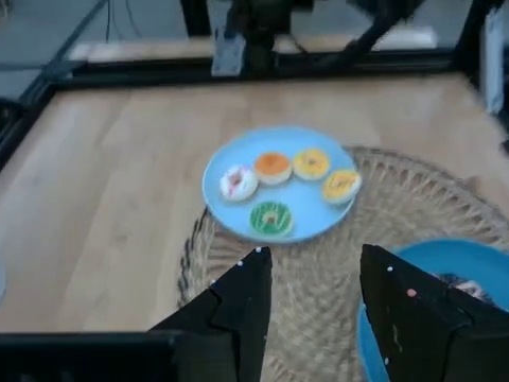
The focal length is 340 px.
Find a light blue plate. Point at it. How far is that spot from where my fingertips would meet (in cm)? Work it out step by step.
Where the fingertips would meet: at (312, 254), depth ≈ 11.0 cm
Light blue plate: at (312, 210), depth ≈ 39.9 cm
Forward = object depth − fingertip depth = 39.9 − 11.0 = 28.9 cm
Right of the fingertips ≈ 2.6 cm
Down from the fingertips ≈ 0.0 cm
Distance = √(forward² + right² + down²) = √(28.9² + 2.6² + 0.0²) = 29.0 cm
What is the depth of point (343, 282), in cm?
34.4
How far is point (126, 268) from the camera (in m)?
0.366
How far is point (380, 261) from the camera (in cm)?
9.0
